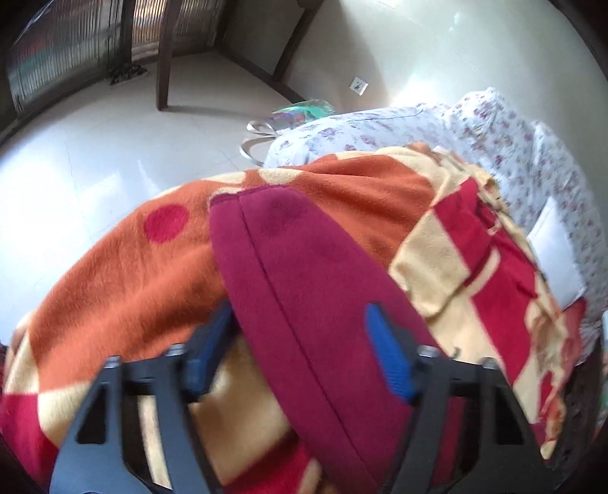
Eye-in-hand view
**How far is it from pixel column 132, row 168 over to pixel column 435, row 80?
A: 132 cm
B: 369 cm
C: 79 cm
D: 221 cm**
A

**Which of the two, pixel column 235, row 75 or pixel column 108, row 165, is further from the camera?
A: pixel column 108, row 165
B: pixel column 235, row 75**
B

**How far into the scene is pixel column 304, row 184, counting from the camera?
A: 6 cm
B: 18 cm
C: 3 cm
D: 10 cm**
B

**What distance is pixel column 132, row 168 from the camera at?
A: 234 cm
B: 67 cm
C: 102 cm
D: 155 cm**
B

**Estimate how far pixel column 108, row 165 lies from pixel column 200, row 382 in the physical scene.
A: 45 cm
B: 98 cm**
B

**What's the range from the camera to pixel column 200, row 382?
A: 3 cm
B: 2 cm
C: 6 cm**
C

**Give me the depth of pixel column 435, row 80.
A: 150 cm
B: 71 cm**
B

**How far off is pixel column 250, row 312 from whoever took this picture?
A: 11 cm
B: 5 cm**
A

